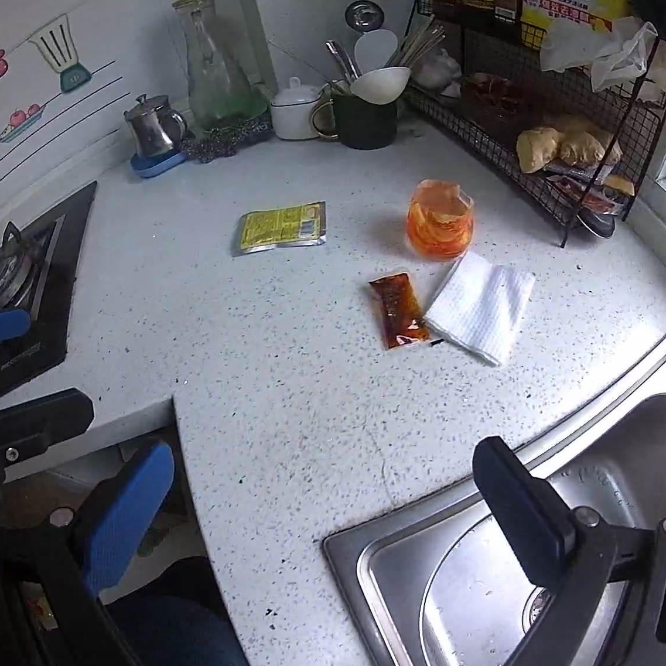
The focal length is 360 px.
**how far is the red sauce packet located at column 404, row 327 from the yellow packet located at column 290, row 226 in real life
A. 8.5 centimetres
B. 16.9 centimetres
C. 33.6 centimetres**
B

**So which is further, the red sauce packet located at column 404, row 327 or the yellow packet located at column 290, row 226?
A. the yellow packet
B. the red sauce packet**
A

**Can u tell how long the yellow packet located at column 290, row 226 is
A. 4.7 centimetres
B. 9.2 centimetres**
B

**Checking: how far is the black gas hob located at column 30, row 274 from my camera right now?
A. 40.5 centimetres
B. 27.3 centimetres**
A

